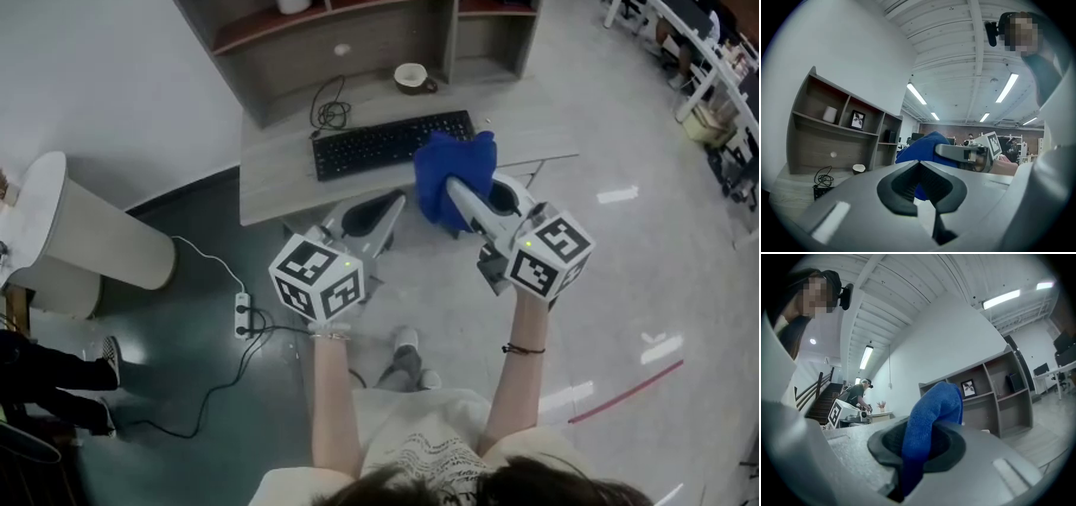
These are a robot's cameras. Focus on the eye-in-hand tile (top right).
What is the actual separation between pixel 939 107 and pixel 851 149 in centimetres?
401.9

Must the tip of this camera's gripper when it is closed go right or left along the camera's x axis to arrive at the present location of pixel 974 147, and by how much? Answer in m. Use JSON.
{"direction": "right", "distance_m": 0.123}

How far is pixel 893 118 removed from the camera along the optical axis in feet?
2.60

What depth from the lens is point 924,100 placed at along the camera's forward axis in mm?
2708

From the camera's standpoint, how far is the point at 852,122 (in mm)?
467

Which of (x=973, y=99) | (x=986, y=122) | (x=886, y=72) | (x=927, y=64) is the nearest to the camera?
(x=886, y=72)

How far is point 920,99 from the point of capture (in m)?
2.62

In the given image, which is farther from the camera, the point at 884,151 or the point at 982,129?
the point at 982,129

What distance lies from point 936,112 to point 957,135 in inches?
92.94

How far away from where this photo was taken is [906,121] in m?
5.11

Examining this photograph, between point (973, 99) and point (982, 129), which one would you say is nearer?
point (973, 99)

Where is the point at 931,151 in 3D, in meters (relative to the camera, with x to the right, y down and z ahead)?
(0.029, 0.055, 0.153)

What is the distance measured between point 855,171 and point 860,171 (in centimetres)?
4.7

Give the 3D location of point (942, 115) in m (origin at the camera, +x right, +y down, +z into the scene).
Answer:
(1.618, -0.624, 4.804)

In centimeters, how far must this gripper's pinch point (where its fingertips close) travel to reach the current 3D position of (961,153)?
9.0

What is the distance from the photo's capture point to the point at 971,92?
7.494 feet

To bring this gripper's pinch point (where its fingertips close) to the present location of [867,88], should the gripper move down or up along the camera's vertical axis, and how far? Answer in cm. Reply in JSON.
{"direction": "up", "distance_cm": 41.4}

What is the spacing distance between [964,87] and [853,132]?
3.04m

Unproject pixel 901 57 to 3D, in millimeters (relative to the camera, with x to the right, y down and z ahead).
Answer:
(-265, -1117, 952)

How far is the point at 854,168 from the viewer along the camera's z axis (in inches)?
15.69

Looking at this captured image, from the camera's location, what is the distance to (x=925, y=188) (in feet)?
0.28

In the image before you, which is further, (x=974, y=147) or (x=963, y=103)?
(x=963, y=103)

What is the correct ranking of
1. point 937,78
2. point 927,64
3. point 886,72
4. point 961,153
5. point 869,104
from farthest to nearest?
point 937,78, point 927,64, point 886,72, point 869,104, point 961,153

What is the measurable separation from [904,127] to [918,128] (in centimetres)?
132.8

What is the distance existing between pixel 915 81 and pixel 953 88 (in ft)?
4.58

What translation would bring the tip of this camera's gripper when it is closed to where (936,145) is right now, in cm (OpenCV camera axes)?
(3.4, -0.9, 5.3)

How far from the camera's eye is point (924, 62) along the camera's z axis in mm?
1629
